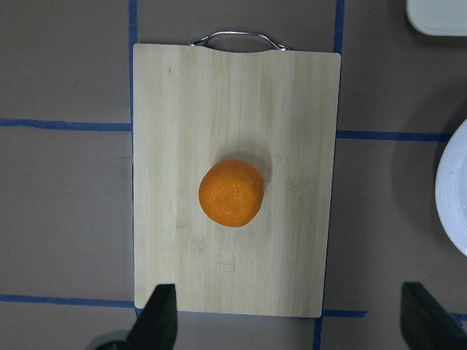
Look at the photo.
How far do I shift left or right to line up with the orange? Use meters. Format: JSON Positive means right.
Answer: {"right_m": -0.039}
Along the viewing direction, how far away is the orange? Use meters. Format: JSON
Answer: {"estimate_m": 0.384}
